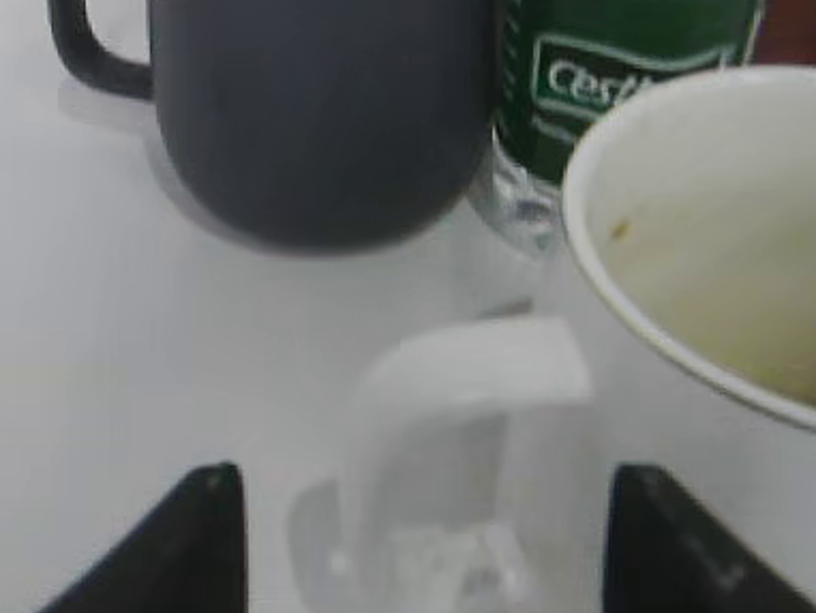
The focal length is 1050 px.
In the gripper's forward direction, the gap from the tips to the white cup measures eight centimetres.
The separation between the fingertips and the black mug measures fourteen centimetres.
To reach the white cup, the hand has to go right.
